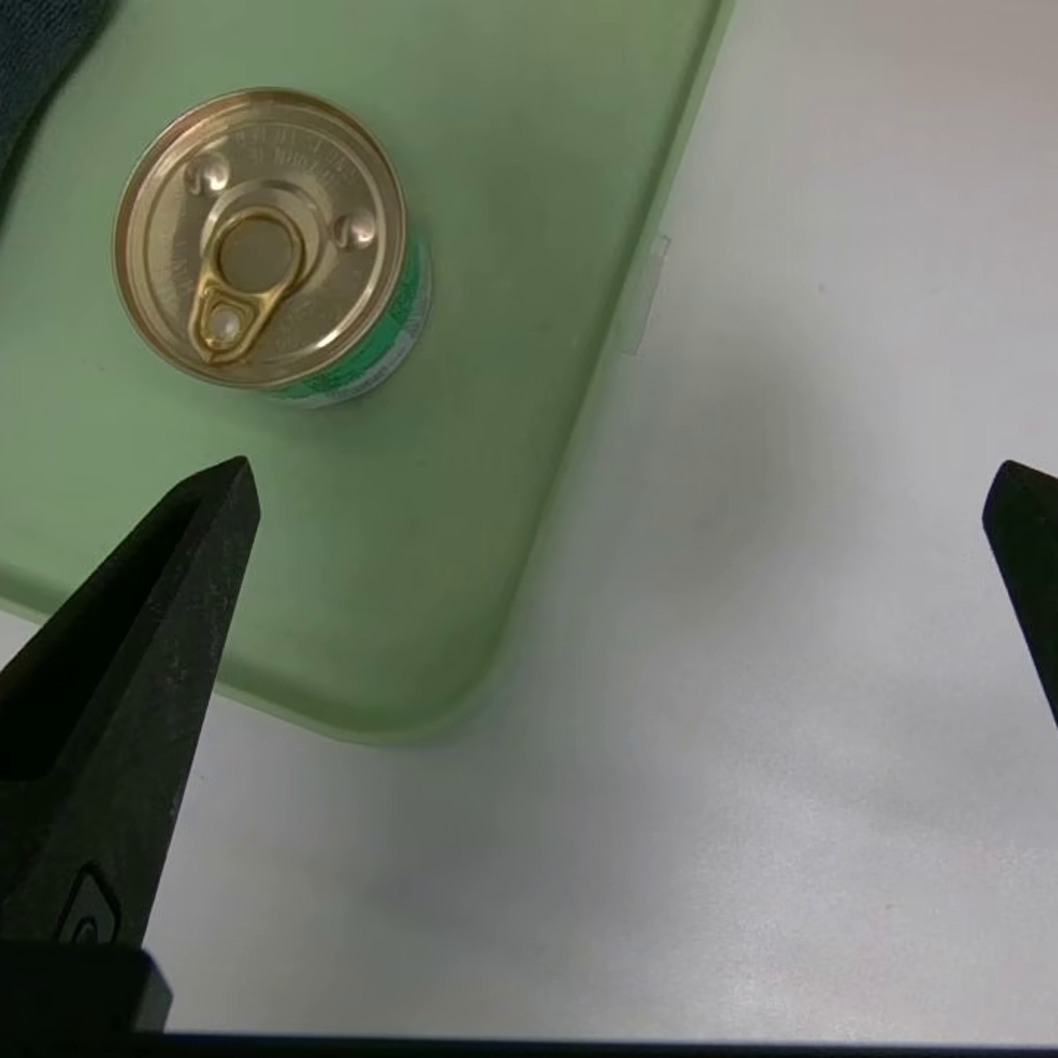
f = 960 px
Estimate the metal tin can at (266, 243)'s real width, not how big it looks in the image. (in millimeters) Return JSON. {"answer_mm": 69}
